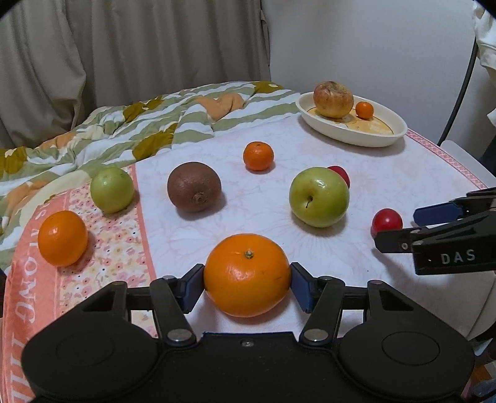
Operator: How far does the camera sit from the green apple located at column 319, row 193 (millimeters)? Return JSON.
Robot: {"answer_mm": 181}
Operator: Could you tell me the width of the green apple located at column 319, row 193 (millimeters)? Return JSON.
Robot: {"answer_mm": 53}
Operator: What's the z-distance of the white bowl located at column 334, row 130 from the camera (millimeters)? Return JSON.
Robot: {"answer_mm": 292}
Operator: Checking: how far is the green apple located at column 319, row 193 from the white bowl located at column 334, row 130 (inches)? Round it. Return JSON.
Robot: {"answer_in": 6}
